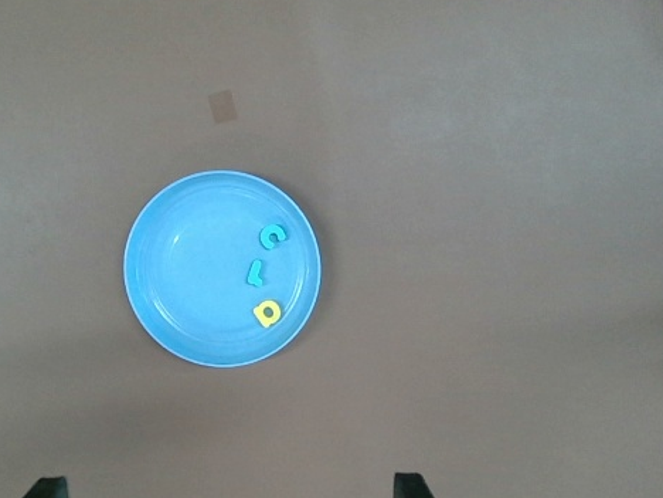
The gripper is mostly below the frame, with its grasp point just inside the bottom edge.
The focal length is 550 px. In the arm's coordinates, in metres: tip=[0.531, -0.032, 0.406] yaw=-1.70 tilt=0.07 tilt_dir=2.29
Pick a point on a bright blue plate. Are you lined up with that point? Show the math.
Bright blue plate: pixel (200, 294)
Going straight down, the gripper lands at: (276, 286)
Offset right in the picture ≈ -0.079 m
Offset up in the picture ≈ -0.007 m
Picture right, in the arm's axes = (cos(yaw), sin(yaw)) = (cos(-1.70), sin(-1.70)) = (-0.129, -0.992)
Picture up, in the arm's axes = (-sin(yaw), cos(yaw)) = (0.992, -0.129)
Move = offset right * picture right + offset up * picture up = -0.079 * (-0.129, -0.992) + (-0.007) * (0.992, -0.129) = (0.003, 0.079) m
Goal = tip + move = (0.531, -0.032) + (0.003, 0.079) = (0.534, 0.047) m
Length of the move = sqrt(0.003^2 + 0.079^2) = 0.079 m
Lined up (within 0.02 m)? 0.079 >= 0.02, so no
